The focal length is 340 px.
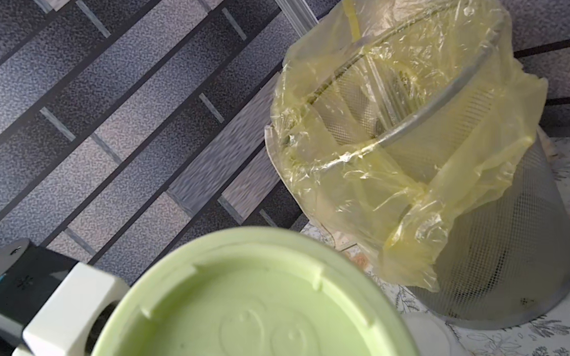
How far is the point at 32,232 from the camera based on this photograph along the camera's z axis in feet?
1.875

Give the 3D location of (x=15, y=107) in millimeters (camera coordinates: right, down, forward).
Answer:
(-465, -113, 541)

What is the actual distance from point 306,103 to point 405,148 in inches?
7.75

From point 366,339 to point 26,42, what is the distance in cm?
69.6

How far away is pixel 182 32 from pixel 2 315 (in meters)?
0.647

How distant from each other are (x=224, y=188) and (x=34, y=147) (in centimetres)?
36.5

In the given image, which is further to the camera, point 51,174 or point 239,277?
point 51,174

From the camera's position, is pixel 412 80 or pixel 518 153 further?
pixel 412 80

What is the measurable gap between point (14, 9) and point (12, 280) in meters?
0.616

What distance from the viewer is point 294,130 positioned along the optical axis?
41.3 centimetres

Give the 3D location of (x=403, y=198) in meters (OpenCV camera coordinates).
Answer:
(0.089, 0.014, 0.277)

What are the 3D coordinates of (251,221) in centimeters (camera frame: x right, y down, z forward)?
(-7.9, 9.2, 78.1)

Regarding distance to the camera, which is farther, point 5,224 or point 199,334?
point 5,224

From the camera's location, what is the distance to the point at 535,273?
371mm

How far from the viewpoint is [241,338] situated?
0.085m

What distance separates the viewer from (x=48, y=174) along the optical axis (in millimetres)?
575

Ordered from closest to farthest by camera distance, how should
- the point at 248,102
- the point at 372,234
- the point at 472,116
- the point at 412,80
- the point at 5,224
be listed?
1. the point at 472,116
2. the point at 372,234
3. the point at 412,80
4. the point at 5,224
5. the point at 248,102

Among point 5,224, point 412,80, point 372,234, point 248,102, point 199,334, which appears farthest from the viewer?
point 248,102

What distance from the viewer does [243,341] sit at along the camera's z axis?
85 mm

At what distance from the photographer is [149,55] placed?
0.638m

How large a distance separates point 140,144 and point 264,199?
0.296 meters

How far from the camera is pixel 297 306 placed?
0.292 ft

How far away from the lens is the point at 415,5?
41.0 cm
